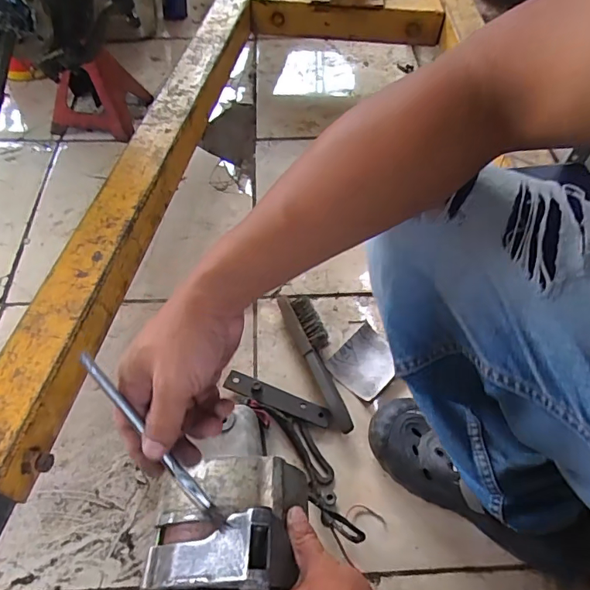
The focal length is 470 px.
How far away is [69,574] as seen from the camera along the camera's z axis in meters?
0.554

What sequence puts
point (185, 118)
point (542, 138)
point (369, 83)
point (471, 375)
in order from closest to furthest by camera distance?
point (542, 138) → point (471, 375) → point (185, 118) → point (369, 83)

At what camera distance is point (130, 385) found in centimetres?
32.8

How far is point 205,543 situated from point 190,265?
1.706 ft

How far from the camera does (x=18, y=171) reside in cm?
90.7

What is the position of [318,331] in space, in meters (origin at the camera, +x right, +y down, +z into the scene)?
(0.035, 0.055, 0.705)

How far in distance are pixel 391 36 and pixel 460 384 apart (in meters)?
0.890

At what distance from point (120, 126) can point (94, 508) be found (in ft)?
2.363

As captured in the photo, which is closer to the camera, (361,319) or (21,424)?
(21,424)

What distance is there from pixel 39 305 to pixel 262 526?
1.254 ft

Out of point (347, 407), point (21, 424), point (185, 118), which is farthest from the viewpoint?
point (185, 118)

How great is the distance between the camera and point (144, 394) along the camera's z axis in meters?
0.332

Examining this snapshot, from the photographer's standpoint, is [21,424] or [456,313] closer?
[456,313]

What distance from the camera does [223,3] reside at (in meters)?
0.949

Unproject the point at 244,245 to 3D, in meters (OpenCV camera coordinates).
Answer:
(-0.033, -0.032, 0.306)

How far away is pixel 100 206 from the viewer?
653 mm

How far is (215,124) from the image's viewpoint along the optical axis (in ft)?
3.400

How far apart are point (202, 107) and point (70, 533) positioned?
677mm

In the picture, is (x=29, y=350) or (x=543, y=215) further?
(x=29, y=350)

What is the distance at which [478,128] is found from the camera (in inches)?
10.39

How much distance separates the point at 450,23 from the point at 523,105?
86.4 cm

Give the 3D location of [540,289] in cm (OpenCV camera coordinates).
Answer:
(16.8, -0.3, 32.3)

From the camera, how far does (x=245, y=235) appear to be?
0.305m
